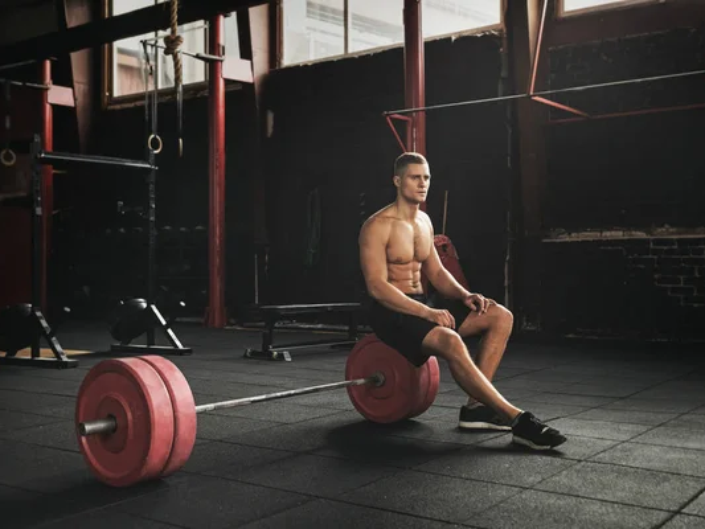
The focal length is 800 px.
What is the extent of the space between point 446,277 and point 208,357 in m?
3.10

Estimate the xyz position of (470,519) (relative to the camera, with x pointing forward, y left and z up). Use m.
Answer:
(2.09, -0.31, -0.66)

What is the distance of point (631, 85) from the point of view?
21.2ft

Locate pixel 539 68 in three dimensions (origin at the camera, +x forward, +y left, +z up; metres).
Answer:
(6.99, -1.62, 1.71)

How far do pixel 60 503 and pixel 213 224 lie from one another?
6.42 meters

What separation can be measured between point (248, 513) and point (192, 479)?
0.44m

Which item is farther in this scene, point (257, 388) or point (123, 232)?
point (123, 232)

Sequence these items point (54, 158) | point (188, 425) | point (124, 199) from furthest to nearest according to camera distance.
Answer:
point (124, 199)
point (54, 158)
point (188, 425)

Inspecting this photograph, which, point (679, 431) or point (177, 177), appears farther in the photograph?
point (177, 177)

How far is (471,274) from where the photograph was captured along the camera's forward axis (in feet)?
24.2

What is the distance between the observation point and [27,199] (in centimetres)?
944

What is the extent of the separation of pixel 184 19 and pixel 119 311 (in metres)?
2.41

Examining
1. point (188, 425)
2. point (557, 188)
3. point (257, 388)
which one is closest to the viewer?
point (188, 425)

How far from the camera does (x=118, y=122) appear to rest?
10160mm

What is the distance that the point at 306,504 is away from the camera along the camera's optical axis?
2.26m

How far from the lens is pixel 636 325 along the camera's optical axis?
21.6 ft

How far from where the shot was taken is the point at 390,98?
795 cm

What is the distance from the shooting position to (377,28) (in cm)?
818

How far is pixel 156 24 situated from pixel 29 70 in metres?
6.29

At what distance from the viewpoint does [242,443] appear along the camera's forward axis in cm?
309

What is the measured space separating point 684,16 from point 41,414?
5.46m

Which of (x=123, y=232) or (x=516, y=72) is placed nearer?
(x=516, y=72)

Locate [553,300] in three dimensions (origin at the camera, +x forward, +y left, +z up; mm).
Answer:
(6984, -1752, -317)
